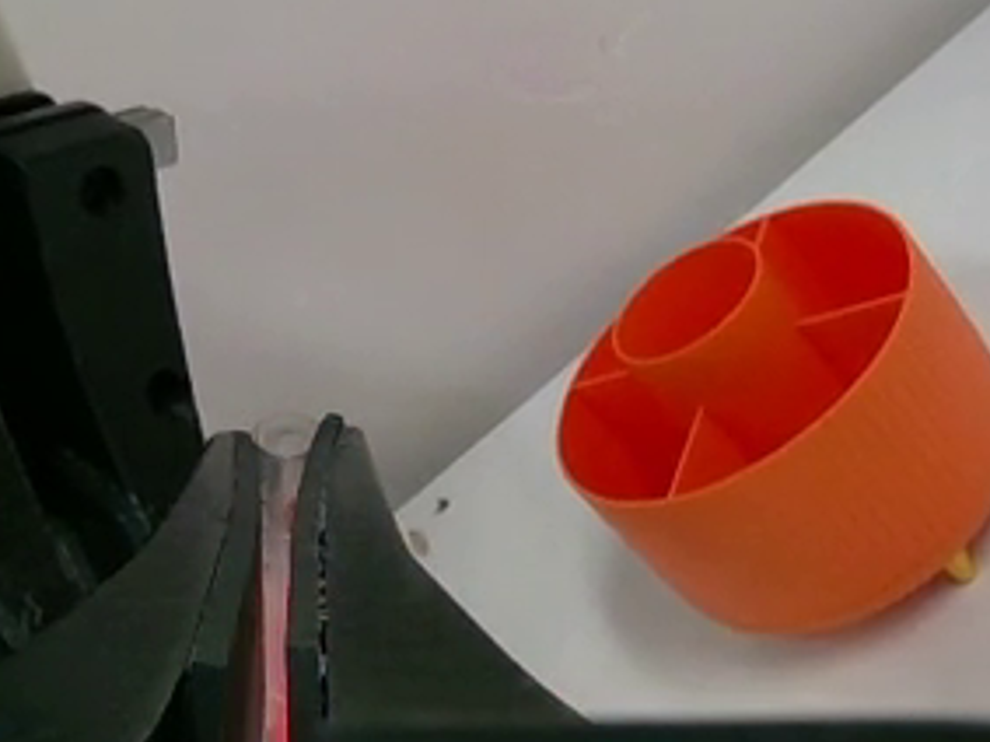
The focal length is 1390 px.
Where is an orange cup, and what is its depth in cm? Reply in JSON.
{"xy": [830, 533], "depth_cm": 44.1}
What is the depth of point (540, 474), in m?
0.704
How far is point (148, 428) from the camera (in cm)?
20.7
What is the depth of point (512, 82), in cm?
75.8
